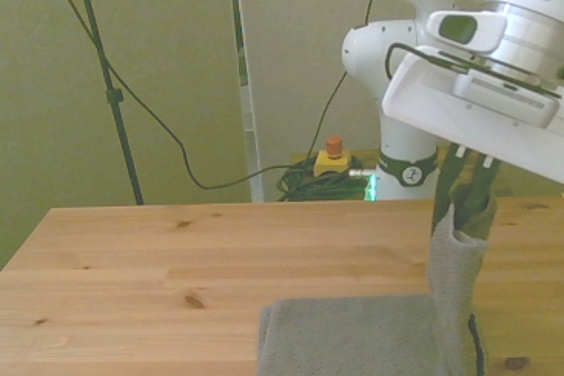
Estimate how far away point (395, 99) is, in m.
0.571
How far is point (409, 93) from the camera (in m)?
0.568
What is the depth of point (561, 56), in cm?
52.2
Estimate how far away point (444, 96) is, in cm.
56.3
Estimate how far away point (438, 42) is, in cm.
53.9
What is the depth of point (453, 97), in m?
0.562
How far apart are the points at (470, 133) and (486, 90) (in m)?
0.041
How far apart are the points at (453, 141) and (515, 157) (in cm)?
5.9
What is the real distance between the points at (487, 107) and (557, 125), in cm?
6.5
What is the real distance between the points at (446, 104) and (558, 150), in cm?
11.1
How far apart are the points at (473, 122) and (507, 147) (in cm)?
3.9
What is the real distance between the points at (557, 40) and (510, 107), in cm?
6.8
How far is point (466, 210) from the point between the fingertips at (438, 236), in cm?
4.2
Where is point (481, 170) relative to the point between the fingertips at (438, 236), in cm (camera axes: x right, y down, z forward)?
3.4, -6.3, -3.8
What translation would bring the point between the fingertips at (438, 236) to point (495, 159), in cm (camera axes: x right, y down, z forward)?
4.6, -7.3, -4.4
